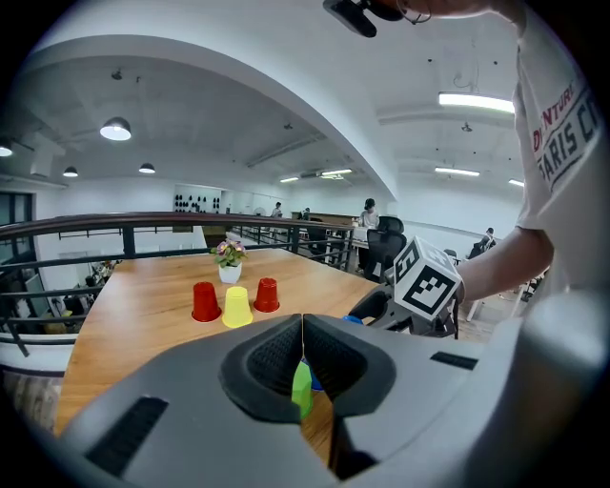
camera distance the spot at x=425, y=163 minus the spot at x=222, y=272 (feet) ... 9.1
the spot at x=356, y=245 z-depth (feet) ... 7.8
the spot at x=384, y=254 depth value (feet) ... 5.0
